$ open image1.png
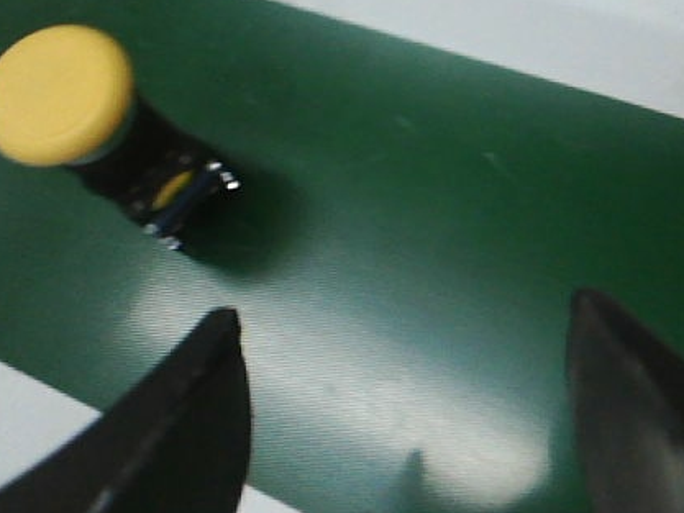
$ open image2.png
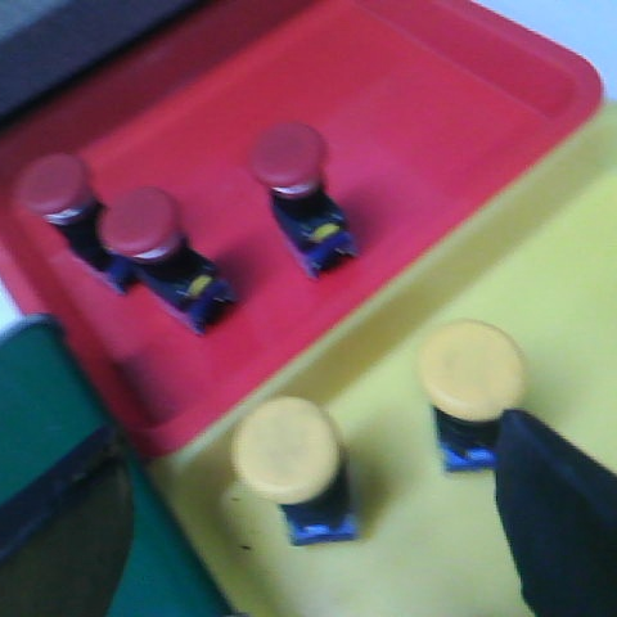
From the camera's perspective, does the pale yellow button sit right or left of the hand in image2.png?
Right
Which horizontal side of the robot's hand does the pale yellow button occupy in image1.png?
Left
